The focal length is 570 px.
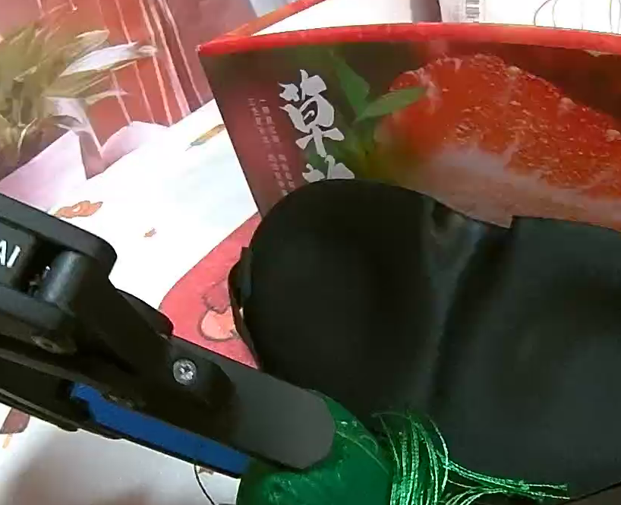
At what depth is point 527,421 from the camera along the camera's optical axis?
159 millimetres

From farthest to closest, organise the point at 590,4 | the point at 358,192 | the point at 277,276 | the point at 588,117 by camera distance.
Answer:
the point at 590,4 > the point at 277,276 > the point at 358,192 > the point at 588,117

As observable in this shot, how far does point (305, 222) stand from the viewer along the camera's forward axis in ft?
0.741

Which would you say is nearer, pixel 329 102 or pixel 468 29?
pixel 468 29

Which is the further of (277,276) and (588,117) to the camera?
(277,276)

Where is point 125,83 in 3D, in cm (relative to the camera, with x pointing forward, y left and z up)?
(53.7, 18.4, 17.7)

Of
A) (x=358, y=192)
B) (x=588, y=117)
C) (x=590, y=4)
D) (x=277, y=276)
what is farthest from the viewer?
(x=590, y=4)

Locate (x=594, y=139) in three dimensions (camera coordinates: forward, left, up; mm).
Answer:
(155, -84, 38)

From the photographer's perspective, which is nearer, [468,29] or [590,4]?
[468,29]

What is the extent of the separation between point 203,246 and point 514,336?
0.763 feet

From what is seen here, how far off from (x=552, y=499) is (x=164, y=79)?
1.788 feet

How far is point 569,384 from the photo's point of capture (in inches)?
6.00

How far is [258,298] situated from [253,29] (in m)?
0.136

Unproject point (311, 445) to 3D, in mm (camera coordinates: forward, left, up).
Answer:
(130, 0, -46)

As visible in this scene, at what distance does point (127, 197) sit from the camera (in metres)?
0.463

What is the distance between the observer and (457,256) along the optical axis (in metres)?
0.175

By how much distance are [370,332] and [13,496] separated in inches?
7.44

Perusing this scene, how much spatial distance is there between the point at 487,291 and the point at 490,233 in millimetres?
18

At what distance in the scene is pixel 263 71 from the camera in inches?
9.07

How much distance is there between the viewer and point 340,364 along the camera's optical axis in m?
0.200

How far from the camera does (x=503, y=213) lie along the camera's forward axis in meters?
0.197

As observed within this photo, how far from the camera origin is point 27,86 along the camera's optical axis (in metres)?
0.462

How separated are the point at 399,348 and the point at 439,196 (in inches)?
2.42
